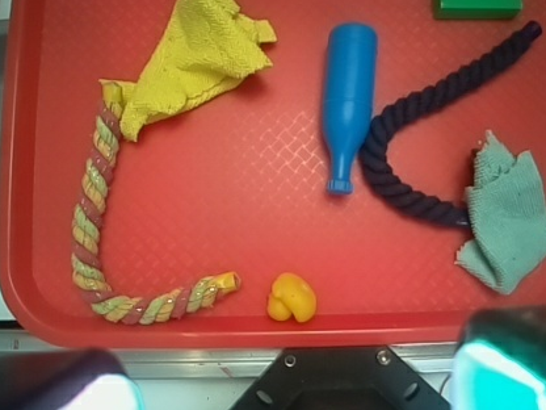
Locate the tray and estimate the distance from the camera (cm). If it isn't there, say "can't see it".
257,204, 28.0 cm
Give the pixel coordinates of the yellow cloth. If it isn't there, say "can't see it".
196,53
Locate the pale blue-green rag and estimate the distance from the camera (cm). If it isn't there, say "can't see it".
511,216, 25.9 cm
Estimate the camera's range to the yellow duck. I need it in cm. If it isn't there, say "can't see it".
About 25.7 cm.
